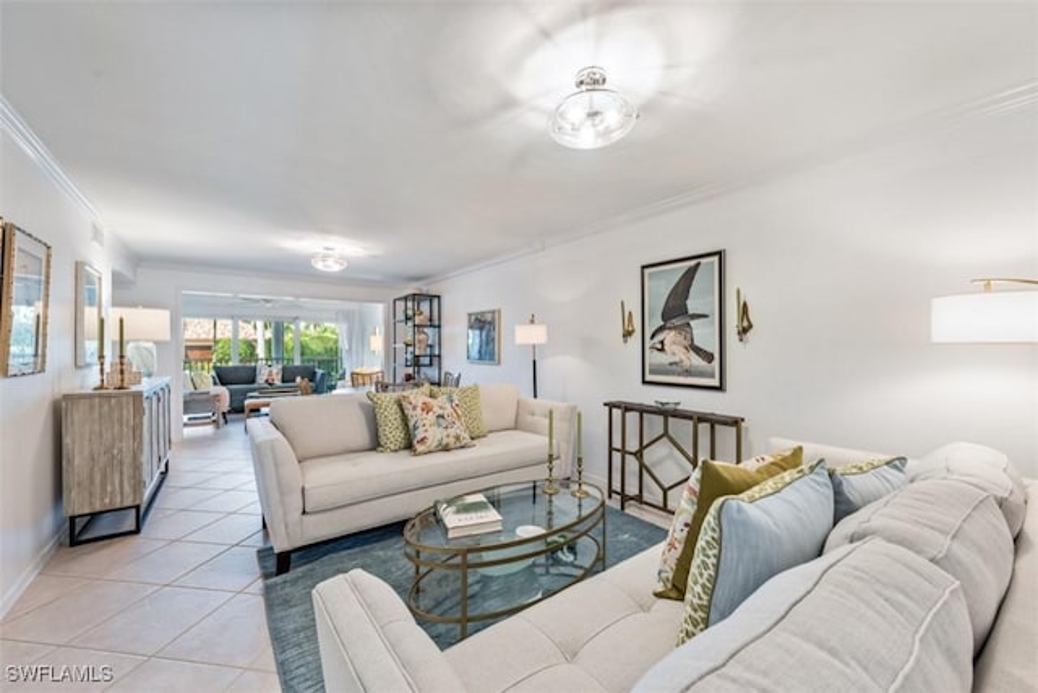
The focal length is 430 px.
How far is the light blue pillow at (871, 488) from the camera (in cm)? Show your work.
Opposite edges: (833, 494), (907, 480)
Actual size ≈ 20.3 cm
Size in pixels = √((907 − 833)² + (494 − 480)²) = 75 px
Distance = focal length × actual size / size in pixels = 430 × 20.3 / 75 = 116.4 cm
